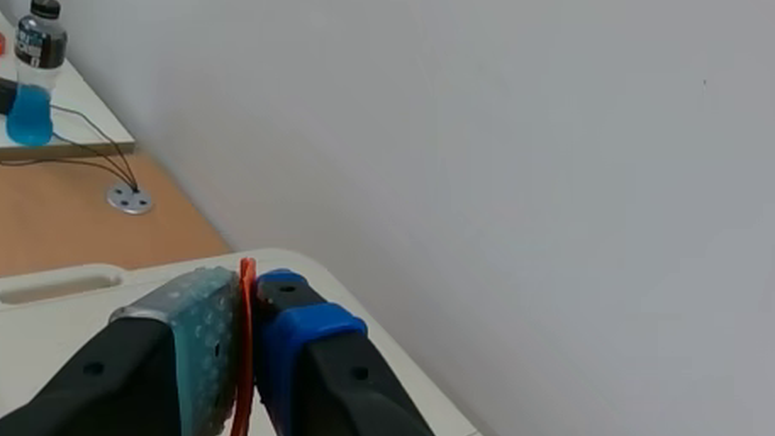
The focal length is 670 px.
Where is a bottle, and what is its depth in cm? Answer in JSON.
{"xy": [41, 38], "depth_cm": 93.1}
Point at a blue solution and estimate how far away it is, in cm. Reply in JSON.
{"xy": [31, 128], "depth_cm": 102.8}
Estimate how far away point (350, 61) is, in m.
0.788
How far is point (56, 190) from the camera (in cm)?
99.0
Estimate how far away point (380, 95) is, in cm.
76.6
